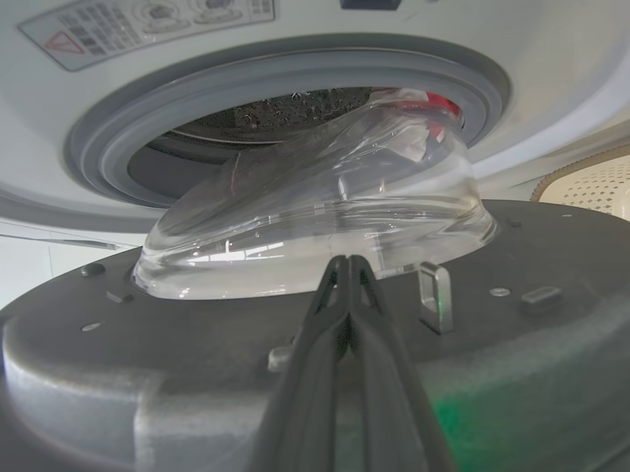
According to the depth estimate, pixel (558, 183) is 35.2cm from the camera.
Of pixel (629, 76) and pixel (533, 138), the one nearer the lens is pixel (629, 76).
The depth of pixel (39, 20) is 11.6cm.
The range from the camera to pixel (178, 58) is 13.9cm.
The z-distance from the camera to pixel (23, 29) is 11.9cm.
